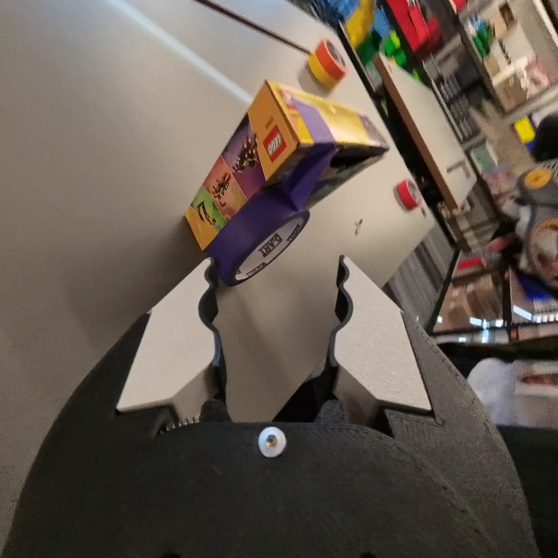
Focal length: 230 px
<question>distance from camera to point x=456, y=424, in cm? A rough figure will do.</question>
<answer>about 6 cm</answer>
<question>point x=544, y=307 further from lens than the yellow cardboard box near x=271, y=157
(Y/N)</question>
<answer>Y</answer>
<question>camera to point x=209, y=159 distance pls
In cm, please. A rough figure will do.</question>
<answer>about 30 cm</answer>
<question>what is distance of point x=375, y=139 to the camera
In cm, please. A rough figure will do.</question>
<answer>about 20 cm</answer>
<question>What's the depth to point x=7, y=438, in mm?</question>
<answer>about 137 mm</answer>
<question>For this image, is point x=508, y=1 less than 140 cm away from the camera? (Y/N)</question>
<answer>N</answer>
